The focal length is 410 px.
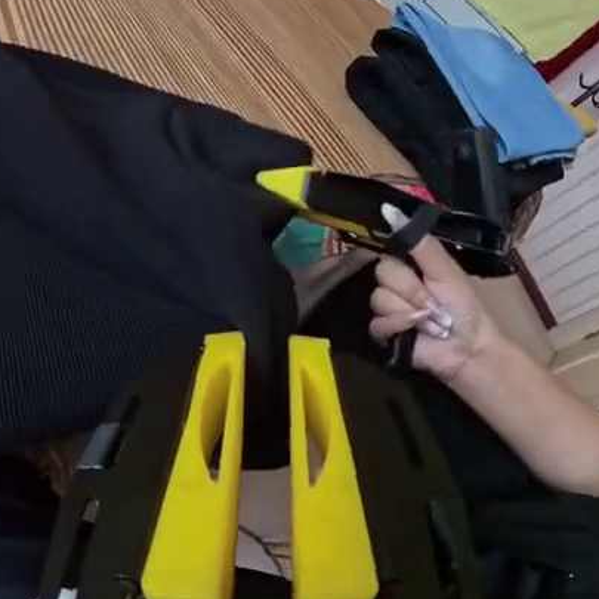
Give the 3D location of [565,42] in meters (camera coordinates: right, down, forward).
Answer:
(1.387, -1.364, 1.699)

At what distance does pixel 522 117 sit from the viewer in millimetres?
590

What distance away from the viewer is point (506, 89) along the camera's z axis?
24.04 inches

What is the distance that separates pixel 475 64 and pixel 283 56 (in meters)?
0.317

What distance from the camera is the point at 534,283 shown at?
2483 millimetres

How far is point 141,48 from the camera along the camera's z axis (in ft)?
1.338

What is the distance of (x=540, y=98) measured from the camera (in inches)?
25.08

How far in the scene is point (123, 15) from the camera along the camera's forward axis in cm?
42.6

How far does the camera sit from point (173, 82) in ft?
1.339

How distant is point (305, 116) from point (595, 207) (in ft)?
7.753

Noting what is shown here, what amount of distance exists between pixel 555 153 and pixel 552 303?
2223 mm

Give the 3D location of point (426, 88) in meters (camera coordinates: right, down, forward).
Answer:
(0.203, -0.338, 0.606)

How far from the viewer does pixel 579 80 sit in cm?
184.6

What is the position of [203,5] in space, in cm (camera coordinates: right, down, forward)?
(-14.1, -46.5, 55.6)

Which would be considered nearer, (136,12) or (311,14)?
(136,12)

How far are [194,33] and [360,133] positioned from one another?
27.7 cm

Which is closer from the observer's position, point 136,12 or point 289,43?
point 136,12

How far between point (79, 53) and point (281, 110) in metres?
0.250

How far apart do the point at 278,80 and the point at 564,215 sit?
236.4 cm

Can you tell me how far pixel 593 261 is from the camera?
7.176 ft
